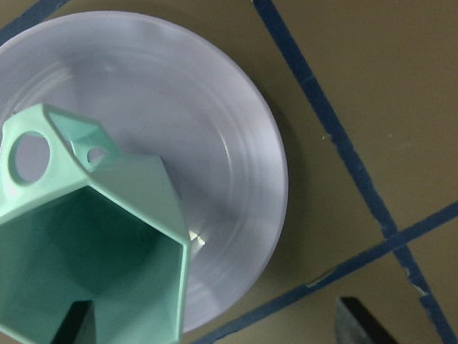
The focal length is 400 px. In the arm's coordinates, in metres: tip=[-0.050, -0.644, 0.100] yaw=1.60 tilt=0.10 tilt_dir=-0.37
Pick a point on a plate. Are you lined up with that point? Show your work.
Plate: at (166, 92)
Spot straight below the gripper: (207, 222)
Gap right in the image ≈ -0.024 m
Gap up in the image ≈ 0.083 m
Image right, in the arm's axes = (cos(yaw), sin(yaw)) = (cos(1.60), sin(1.60)) = (-0.029, 1.000)
Image up, in the arm's axes = (-sin(yaw), cos(yaw)) = (-1.000, -0.029)
Move = gap right × image right + gap up × image up = -0.024 × (-0.029, 1.000) + 0.083 × (-1.000, -0.029) = (-0.082, -0.026) m
New position = tip + move = (-0.050, -0.644) + (-0.082, -0.026) = (-0.132, -0.670) m
Length of the move = √((-0.082)² + (-0.026)²) = 0.086 m
Lined up (within 0.02 m)? 0.086 ≥ 0.02, so no
